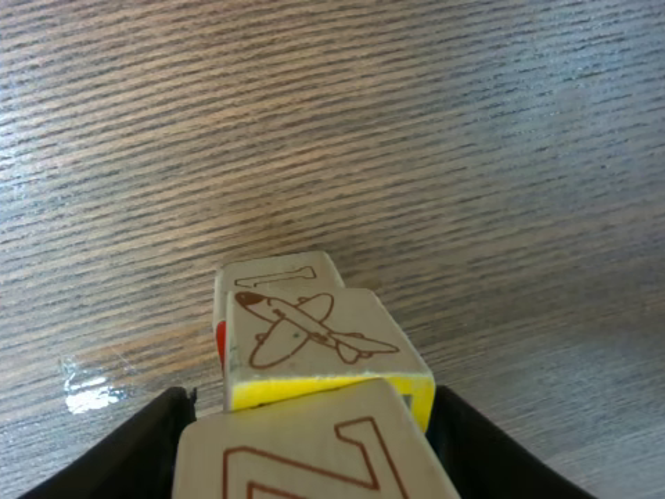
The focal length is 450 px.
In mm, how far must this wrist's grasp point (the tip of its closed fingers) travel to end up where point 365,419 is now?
30

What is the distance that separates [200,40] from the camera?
99mm

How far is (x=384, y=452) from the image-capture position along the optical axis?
6.4cm

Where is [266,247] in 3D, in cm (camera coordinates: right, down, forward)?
(-1.7, -0.1, 11.8)

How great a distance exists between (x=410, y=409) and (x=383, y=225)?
0.058 m

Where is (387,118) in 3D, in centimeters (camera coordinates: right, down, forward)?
(1.4, -3.3, 11.4)

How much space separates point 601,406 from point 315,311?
0.134 meters

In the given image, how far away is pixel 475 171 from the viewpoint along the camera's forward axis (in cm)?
12.4

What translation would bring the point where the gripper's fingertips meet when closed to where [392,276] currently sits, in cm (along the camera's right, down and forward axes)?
(2.2, -2.6, 3.4)

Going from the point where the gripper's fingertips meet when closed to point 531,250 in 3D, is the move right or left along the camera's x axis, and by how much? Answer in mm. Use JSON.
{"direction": "right", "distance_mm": 64}

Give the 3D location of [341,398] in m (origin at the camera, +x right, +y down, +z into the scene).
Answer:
(0.001, 0.024, 0.072)

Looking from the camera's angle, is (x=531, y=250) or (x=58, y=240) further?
(x=531, y=250)

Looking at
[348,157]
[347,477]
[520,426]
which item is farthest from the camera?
[520,426]

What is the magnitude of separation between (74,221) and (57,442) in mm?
66

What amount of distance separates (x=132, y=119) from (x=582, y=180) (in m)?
0.123

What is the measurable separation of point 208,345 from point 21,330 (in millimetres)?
47

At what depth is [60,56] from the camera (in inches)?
3.68

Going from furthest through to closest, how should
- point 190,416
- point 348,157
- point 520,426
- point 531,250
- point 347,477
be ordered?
point 520,426 → point 531,250 → point 348,157 → point 190,416 → point 347,477

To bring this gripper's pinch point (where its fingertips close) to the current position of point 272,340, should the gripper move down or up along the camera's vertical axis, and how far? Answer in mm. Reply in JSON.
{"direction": "up", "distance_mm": 17}

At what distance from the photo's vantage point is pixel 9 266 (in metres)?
0.105

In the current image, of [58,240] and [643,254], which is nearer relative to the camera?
[58,240]

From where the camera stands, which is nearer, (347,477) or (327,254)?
(347,477)

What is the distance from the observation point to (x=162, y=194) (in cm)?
10.8

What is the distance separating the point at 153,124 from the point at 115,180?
1.6cm

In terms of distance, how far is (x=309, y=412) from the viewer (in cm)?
7.0

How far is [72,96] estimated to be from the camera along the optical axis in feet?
0.316

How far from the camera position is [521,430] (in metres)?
0.161
